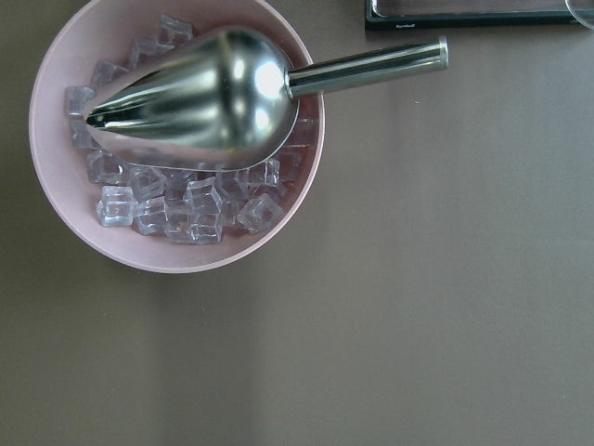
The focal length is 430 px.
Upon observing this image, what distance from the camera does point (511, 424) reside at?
0.372m

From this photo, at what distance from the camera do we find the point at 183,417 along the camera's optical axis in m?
0.385

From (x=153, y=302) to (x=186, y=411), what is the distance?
4.00 inches

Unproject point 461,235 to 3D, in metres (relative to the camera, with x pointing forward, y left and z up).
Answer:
(0.374, -0.142, -0.012)

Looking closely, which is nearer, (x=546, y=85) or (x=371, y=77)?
(x=371, y=77)

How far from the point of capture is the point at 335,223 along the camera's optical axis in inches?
14.91

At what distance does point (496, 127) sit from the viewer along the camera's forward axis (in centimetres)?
37.2

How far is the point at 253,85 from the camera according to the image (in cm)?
26.4

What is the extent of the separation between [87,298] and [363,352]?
0.828 ft

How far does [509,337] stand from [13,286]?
446 millimetres

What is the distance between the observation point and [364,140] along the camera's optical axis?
377 mm

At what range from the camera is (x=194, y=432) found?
0.385 meters

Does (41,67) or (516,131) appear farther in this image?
(516,131)

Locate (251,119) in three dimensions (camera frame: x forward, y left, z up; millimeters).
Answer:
(270, 30, 64)

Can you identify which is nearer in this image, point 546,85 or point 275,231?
point 275,231

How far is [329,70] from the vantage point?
26.0cm

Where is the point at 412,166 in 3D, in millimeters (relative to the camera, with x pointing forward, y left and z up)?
(375, -100, 48)

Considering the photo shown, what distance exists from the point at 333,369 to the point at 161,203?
0.205 meters

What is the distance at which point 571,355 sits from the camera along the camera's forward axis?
36.9 centimetres

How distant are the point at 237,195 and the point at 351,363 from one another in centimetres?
18.0

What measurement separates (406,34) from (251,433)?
1.239 feet

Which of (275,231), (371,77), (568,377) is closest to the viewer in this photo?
(371,77)

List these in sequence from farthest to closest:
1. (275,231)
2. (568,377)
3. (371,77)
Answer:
(568,377) > (275,231) > (371,77)
